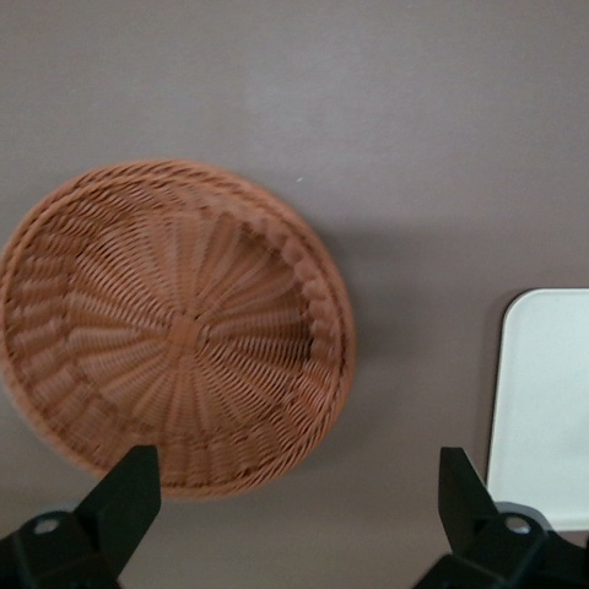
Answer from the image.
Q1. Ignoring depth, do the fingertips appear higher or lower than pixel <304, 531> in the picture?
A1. higher

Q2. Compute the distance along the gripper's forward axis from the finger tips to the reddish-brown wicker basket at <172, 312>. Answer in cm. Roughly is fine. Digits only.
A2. 27

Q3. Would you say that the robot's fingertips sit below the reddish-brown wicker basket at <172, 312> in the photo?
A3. yes

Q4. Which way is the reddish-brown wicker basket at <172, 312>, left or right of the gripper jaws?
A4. left

